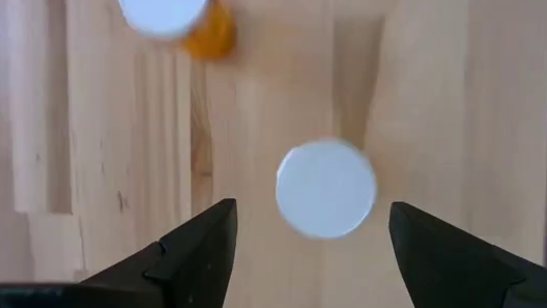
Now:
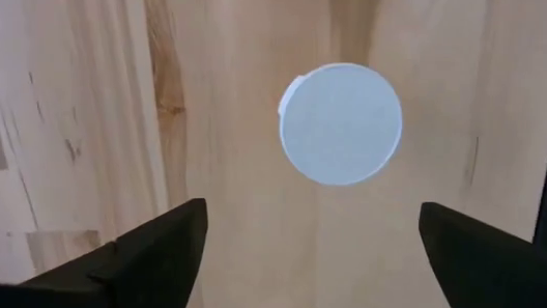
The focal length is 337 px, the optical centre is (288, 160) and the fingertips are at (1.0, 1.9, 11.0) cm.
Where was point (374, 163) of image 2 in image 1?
[353, 221]
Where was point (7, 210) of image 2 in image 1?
[64, 249]
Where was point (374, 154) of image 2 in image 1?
[352, 214]
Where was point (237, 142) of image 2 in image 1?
[252, 203]
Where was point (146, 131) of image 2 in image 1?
[180, 189]
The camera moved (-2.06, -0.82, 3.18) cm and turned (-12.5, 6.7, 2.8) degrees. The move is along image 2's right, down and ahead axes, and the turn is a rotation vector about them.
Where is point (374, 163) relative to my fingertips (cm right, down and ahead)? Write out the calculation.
Same point in image 1: (353, 221)
Lens distortion: small
With the camera's turn undone = (353, 221) rotated by (12.5, -6.7, -2.8) degrees = (313, 144)
Shift in x = 313 - 374 = -61 px
Pixels from centre = 313 - 288 = 25 px
Depth = (focal length × move right - pixels from centre × move ahead) / shift = (337 × (-2.06) - 25 × 3.18) / (-61) = (-694.22 - 79.5) / (-61) = -773.72 / (-61) = 12.7 cm
Right of the camera = (x - centre x) × depth / focal length = (374 - 288) × 12.7 / 337 = 3.2 cm
Down from the camera = (y - centre y) × depth / focal length = (163 - 160) × 12.7 / 337 = 0.1 cm
Offset = (right, down, depth) - fingertips = (3.2, 0.1, 12.7) - (1.0, 1.9, 11.0) = (2.2, -1.8, 1.7) cm
If I closed now, would that point be between the fingertips? no
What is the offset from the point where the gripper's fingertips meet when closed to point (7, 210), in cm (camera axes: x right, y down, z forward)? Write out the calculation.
Same point in image 1: (64, 249)
Lens distortion: small, but there's too little parallax to triangulate reliably
Estimated depth ≈ 19.4 cm
Right of the camera ≈ -16.4 cm
Down from the camera ≈ 2.9 cm
Offset = (right, down, depth) - fingertips = (-16.4, 2.9, 19.4) - (1.0, 1.9, 11.0) = (-17.4, 1.0, 8.4) cm
If I closed now, would that point be between the fingertips? no
